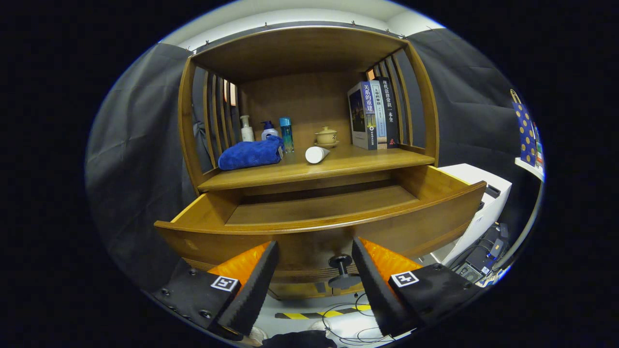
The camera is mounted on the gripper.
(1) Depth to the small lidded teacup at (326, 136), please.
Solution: 57.0 cm.
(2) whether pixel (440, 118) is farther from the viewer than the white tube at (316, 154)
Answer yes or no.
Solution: Yes.
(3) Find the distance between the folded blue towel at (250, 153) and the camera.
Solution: 41.4 cm.
